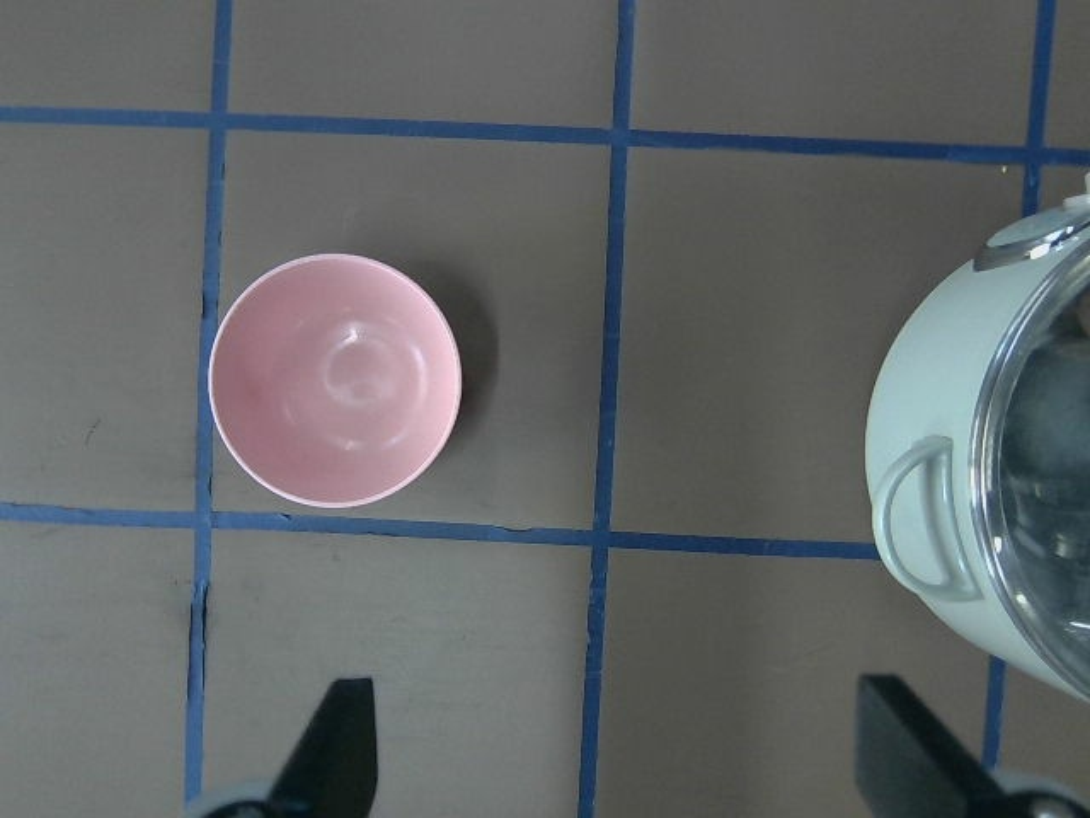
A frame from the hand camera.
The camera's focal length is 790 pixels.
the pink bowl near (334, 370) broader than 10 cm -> Yes
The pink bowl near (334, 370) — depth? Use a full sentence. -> The pink bowl near (334, 370) appears at a camera distance of 467 mm.
